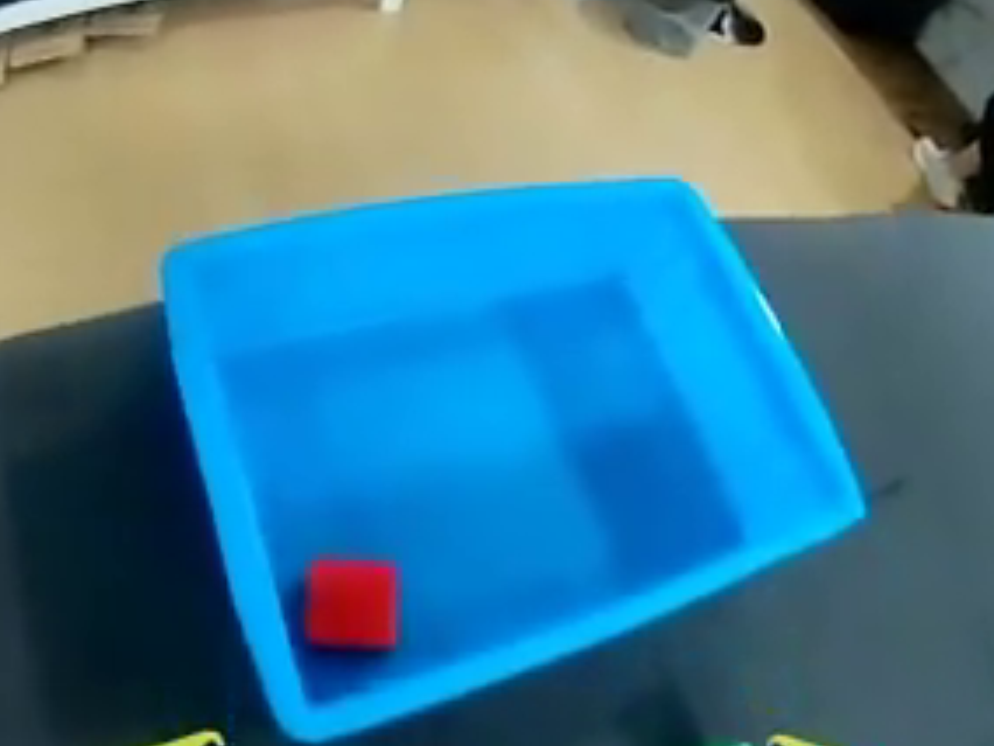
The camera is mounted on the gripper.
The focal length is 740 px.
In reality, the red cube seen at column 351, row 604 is 0.031m wide.
